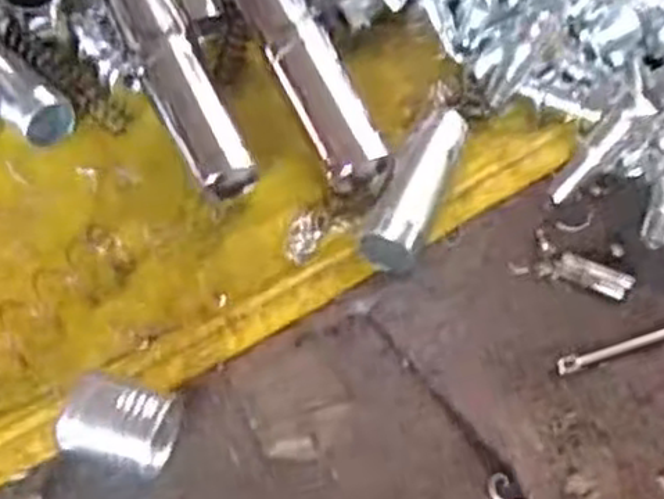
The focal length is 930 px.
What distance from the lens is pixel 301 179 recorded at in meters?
0.39

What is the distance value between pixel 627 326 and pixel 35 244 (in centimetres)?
23.3

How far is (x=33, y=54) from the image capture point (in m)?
0.42

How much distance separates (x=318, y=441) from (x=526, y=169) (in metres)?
0.15

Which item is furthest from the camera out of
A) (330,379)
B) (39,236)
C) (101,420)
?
(39,236)

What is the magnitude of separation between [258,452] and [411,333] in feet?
0.23

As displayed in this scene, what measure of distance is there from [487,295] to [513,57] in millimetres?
109

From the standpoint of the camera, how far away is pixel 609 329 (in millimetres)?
342

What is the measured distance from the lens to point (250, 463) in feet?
1.05

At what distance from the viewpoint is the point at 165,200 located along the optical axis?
387 millimetres

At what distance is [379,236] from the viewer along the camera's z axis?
345 millimetres

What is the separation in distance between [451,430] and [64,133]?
0.21 metres

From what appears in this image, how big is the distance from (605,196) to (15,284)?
0.782 feet

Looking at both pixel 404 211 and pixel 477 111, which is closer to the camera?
pixel 404 211

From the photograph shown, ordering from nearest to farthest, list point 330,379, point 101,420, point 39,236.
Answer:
point 101,420 < point 330,379 < point 39,236

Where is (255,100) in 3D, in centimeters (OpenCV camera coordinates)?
(-3.4, -6.6, 41.4)

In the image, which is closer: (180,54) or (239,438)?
(239,438)

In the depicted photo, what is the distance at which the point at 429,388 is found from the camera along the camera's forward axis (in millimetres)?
333

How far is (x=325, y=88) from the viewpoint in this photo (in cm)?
38.1

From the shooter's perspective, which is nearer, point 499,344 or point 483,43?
point 499,344

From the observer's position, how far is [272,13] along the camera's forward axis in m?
0.39

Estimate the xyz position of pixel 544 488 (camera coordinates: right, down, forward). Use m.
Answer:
(0.070, 0.079, 0.306)

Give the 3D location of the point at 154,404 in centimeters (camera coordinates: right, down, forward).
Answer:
(-5.8, 5.1, 30.7)
